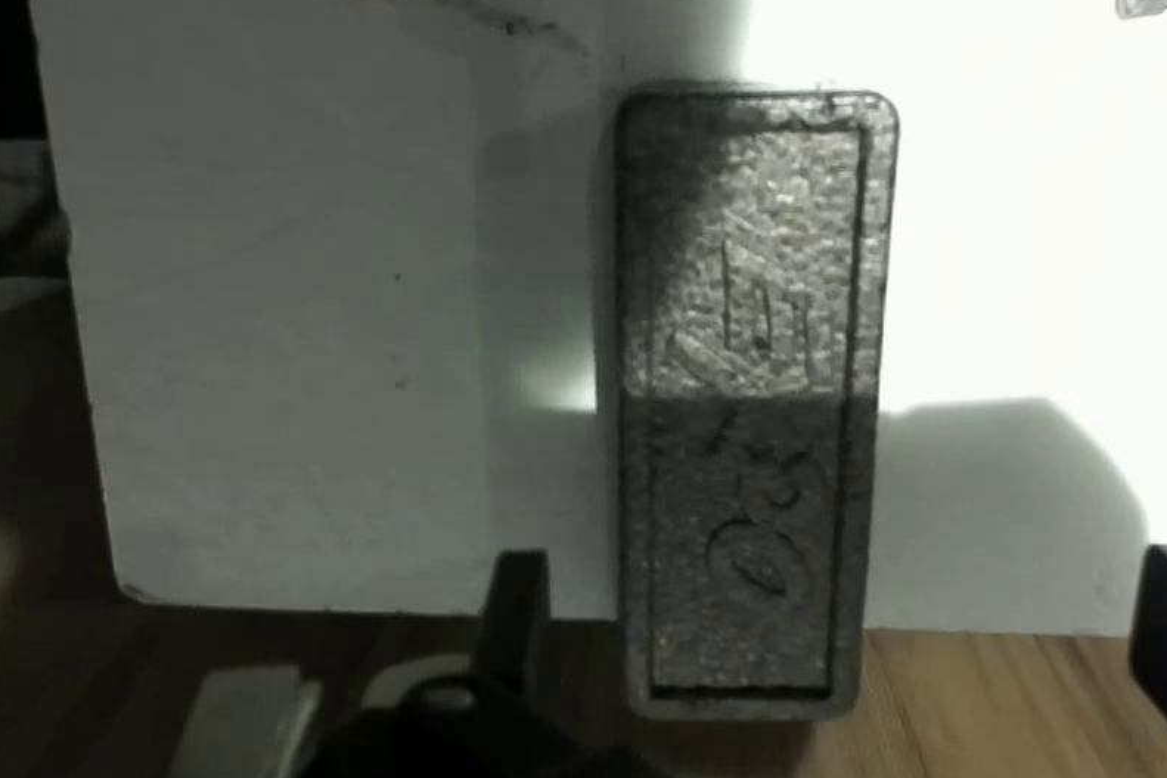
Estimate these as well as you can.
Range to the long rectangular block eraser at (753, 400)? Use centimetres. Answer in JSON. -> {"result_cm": 20.7}
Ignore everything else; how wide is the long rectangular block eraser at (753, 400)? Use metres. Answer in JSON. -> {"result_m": 0.050}
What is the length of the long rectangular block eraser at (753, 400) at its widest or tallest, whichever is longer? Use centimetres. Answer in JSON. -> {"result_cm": 12.3}
